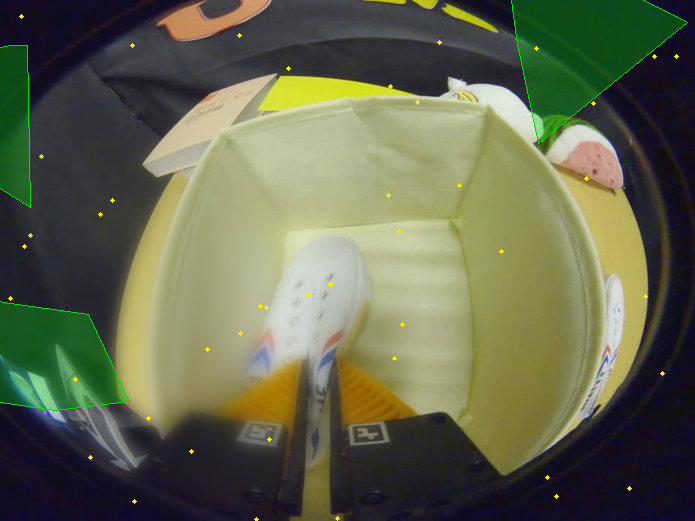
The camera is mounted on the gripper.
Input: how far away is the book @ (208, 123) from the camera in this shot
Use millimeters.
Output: 234 millimetres
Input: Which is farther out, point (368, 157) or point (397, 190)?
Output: point (397, 190)
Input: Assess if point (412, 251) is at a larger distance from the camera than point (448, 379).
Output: yes
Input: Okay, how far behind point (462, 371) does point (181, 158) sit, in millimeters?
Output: 48 millimetres
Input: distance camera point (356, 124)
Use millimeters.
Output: 128 millimetres
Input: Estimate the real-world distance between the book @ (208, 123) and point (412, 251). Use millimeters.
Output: 344 millimetres
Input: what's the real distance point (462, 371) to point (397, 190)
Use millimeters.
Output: 197 millimetres
